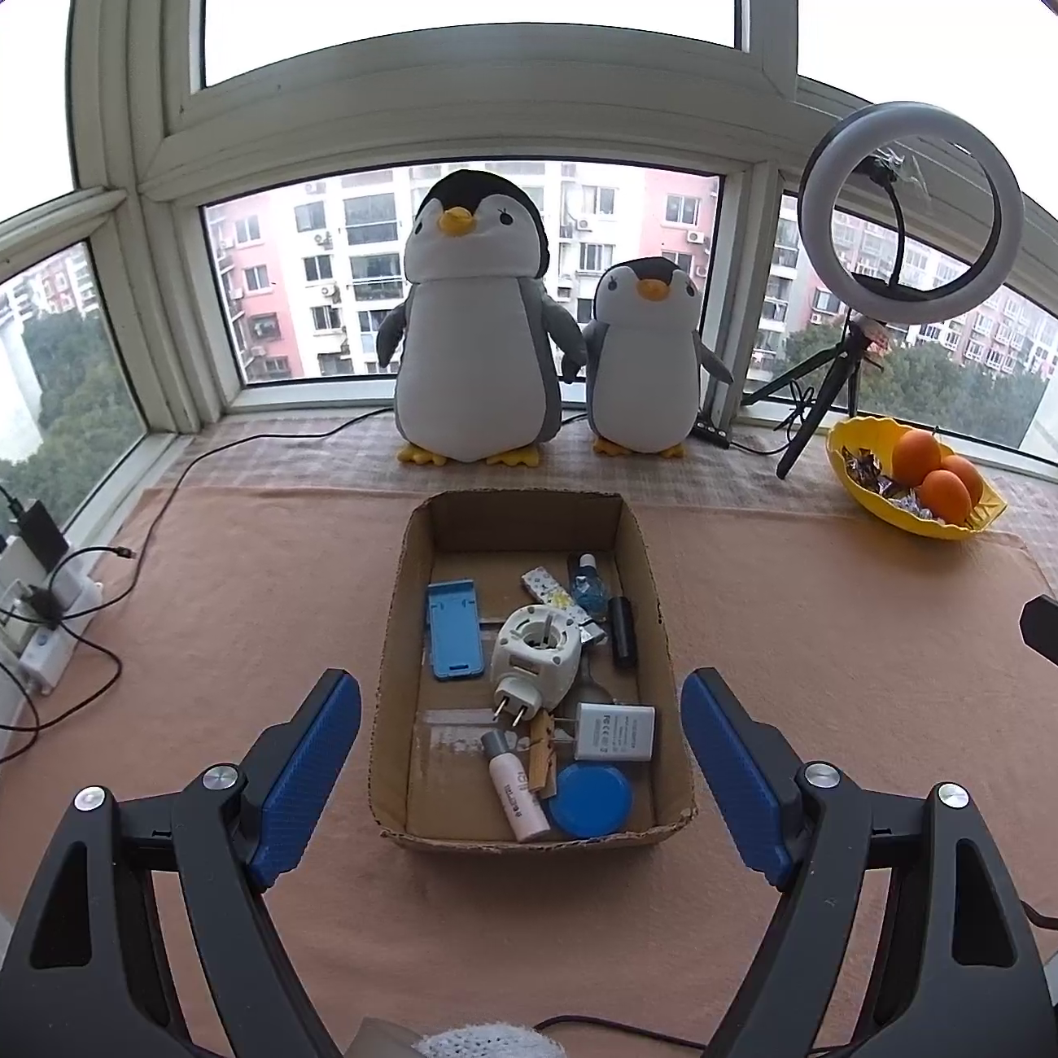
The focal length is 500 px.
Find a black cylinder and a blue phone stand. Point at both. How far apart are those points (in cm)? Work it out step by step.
Black cylinder: at (622, 631), depth ≈ 35.3 cm
Blue phone stand: at (453, 628), depth ≈ 36.6 cm
Offset across the image ≈ 12.3 cm
Depth offset = 36.6 - 35.3 = 1.3 cm
Straight-line distance = √(offset across the image² + depth offset²) = √(12.3² + 1.3²) = 12.4 cm
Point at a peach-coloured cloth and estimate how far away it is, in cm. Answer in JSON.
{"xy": [815, 618], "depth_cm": 37.8}
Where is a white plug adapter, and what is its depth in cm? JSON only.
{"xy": [535, 655], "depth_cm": 29.8}
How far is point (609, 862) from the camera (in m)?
0.25
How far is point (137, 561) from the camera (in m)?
0.42
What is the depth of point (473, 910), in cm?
23.3
